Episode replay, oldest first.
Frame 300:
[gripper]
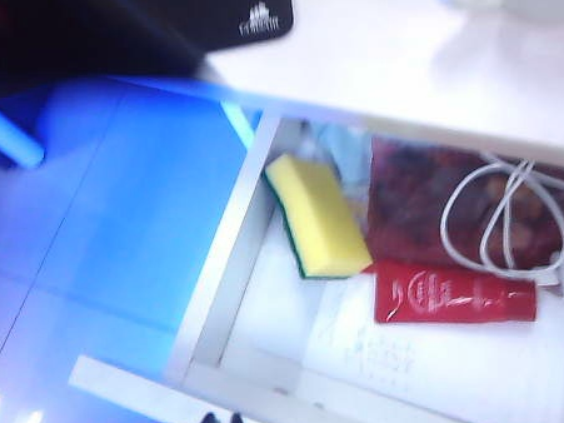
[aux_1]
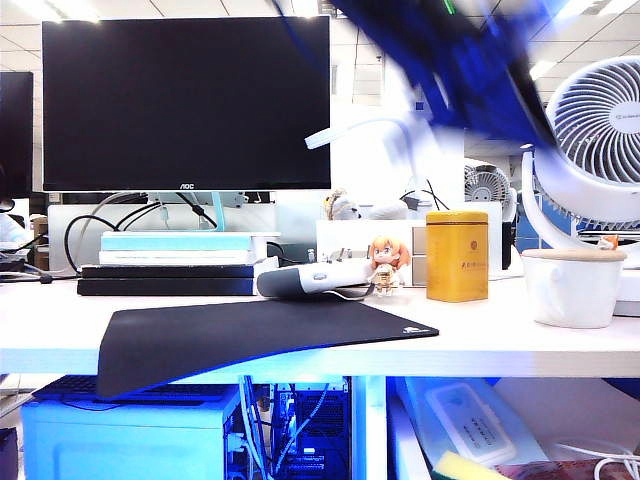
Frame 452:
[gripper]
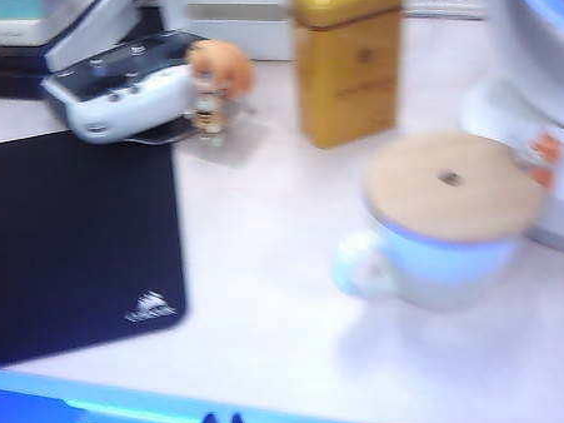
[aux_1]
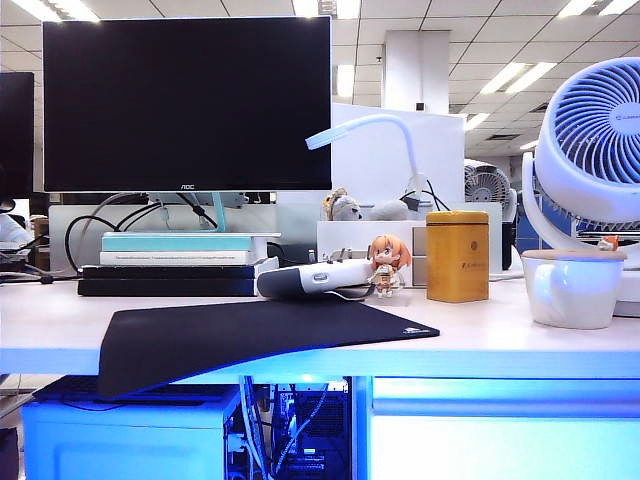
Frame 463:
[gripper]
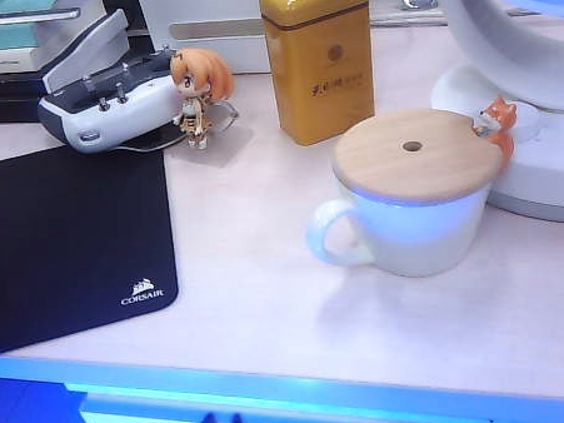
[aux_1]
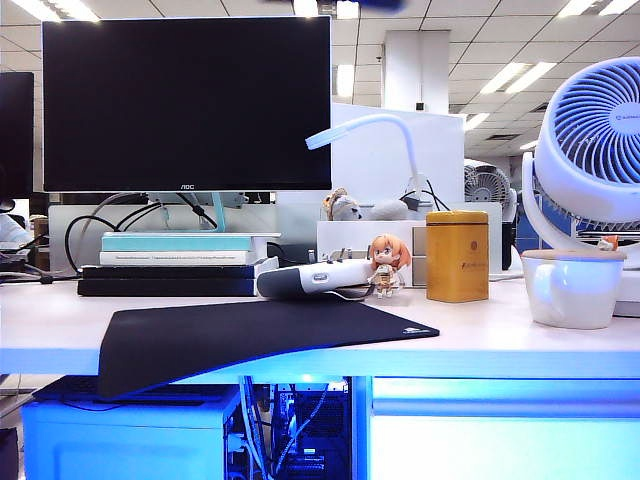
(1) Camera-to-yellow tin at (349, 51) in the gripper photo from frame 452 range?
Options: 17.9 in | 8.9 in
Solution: 17.9 in
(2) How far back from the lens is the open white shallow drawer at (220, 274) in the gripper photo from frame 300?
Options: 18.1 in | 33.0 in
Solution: 18.1 in
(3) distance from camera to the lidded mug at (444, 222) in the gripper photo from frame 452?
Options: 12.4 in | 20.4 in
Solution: 12.4 in
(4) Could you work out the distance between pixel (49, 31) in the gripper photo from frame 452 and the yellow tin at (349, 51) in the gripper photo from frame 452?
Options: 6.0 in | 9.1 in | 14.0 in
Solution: 14.0 in
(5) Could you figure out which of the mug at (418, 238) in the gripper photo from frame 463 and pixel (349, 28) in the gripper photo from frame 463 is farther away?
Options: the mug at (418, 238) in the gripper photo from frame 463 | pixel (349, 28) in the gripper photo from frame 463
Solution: pixel (349, 28) in the gripper photo from frame 463
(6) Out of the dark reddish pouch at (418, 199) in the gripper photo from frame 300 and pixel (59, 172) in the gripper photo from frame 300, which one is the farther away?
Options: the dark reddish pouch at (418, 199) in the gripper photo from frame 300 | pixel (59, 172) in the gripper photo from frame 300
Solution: pixel (59, 172) in the gripper photo from frame 300
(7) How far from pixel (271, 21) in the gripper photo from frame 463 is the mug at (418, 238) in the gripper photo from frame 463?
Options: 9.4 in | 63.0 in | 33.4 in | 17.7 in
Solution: 9.4 in
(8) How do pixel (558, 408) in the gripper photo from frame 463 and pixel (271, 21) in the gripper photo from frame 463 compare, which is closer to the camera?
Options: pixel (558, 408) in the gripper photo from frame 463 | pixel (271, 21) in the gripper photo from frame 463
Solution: pixel (558, 408) in the gripper photo from frame 463
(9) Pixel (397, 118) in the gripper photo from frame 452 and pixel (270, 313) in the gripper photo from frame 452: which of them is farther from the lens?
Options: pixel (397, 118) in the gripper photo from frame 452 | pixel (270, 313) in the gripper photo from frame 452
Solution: pixel (397, 118) in the gripper photo from frame 452
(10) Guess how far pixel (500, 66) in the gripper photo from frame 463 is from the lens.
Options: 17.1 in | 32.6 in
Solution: 17.1 in
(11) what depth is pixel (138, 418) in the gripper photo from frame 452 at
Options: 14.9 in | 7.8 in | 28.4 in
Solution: 14.9 in
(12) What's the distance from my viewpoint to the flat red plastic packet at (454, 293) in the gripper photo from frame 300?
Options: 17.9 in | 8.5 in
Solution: 17.9 in
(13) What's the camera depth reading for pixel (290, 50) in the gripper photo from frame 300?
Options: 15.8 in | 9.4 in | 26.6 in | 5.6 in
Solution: 15.8 in
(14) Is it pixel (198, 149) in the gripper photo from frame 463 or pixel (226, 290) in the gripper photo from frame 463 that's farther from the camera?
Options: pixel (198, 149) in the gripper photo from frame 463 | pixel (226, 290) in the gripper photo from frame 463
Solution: pixel (198, 149) in the gripper photo from frame 463
